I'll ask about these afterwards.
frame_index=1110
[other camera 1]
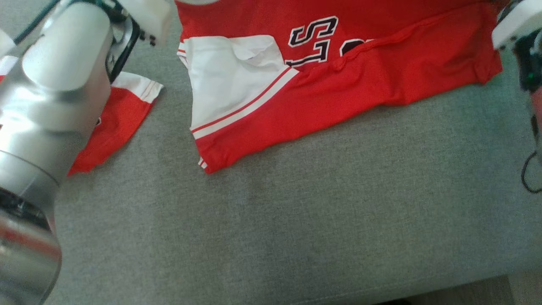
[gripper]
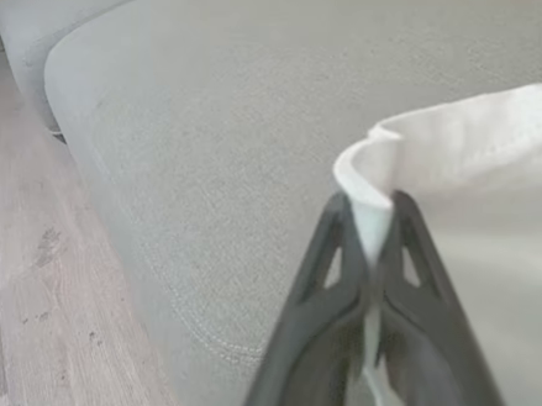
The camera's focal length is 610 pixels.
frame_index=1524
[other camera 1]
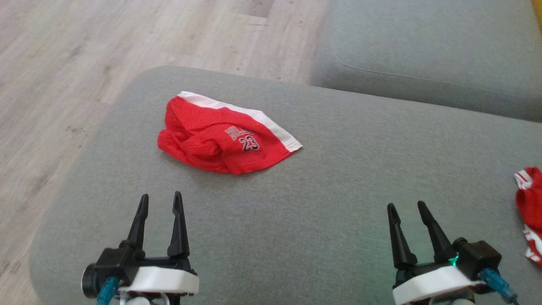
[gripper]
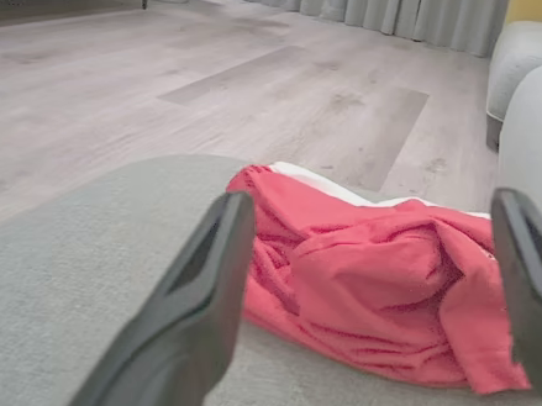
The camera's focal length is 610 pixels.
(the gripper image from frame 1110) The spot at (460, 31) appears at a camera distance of 57 cm.
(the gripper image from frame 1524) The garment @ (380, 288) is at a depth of 26 cm.
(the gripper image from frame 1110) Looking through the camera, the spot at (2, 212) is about 154 cm away.
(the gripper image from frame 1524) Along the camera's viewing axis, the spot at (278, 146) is 158 cm out.
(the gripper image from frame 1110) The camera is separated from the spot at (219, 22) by 86 cm.
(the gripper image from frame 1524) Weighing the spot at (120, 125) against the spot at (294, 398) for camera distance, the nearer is the spot at (294, 398).
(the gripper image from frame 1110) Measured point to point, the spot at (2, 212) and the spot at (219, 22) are 91 cm apart.
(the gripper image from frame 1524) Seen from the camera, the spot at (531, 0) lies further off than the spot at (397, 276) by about 232 cm.
